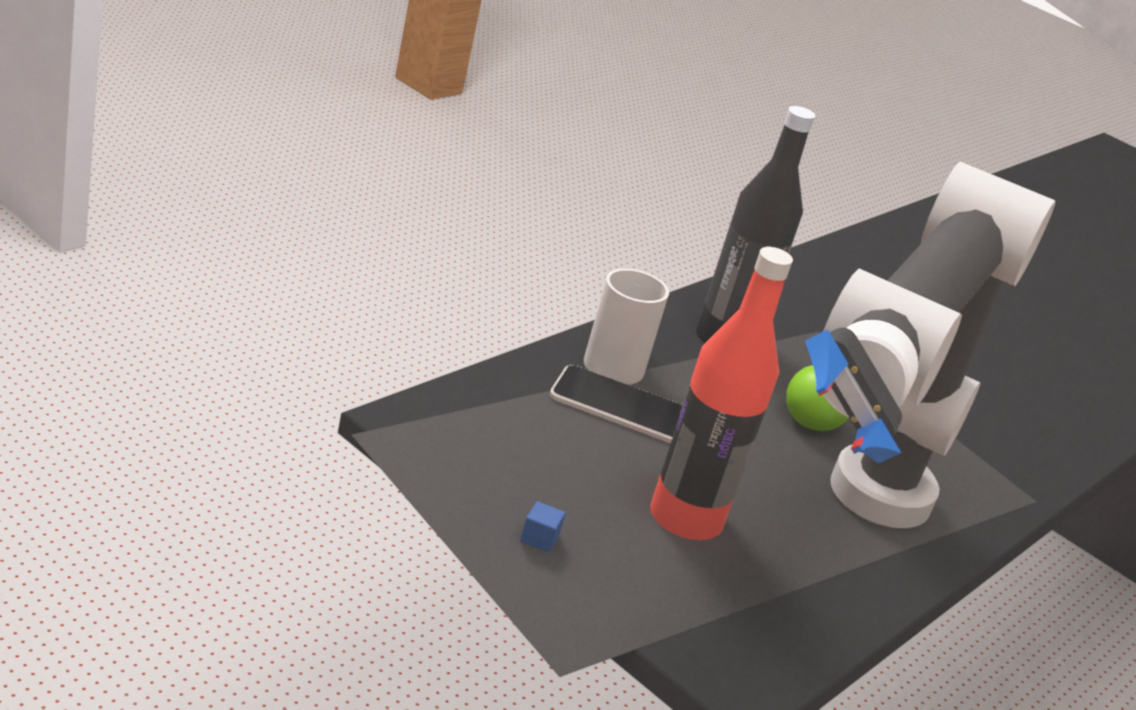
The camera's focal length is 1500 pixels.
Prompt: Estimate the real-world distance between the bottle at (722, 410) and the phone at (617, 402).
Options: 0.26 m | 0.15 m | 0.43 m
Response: 0.26 m

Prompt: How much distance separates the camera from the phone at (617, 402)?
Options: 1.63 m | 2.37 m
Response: 1.63 m

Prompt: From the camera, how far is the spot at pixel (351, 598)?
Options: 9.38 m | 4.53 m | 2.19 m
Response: 2.19 m

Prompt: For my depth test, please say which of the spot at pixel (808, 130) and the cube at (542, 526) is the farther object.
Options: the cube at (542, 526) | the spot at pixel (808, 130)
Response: the spot at pixel (808, 130)

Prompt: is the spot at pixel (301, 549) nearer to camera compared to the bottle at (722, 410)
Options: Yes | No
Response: No

